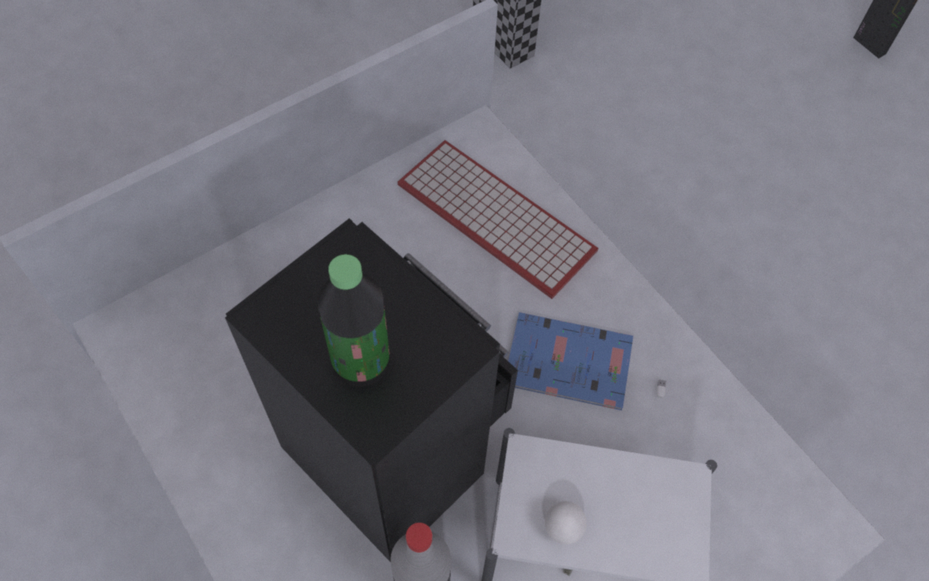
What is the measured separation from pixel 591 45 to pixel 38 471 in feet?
6.048

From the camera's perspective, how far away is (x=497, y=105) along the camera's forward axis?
8.373 feet

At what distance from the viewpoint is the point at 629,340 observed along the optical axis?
150.5cm

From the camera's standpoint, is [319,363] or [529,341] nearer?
[319,363]

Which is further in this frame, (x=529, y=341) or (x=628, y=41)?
(x=628, y=41)

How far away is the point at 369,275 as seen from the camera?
1.074 metres

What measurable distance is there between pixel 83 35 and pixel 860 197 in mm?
2218

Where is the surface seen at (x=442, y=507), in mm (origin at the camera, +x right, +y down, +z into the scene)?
(-32, 316, 1333)

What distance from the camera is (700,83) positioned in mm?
2611

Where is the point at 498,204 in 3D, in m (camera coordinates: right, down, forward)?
(0.061, -0.153, 1.627)

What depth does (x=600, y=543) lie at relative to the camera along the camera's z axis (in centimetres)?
114.9

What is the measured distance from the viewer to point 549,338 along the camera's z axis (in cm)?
150.4

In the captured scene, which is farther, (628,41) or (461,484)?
(628,41)

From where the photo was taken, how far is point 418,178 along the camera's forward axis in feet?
5.422

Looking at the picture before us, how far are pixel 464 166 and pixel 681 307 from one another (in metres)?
0.830

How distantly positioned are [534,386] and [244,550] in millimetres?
504

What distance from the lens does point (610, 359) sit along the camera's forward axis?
4.881ft
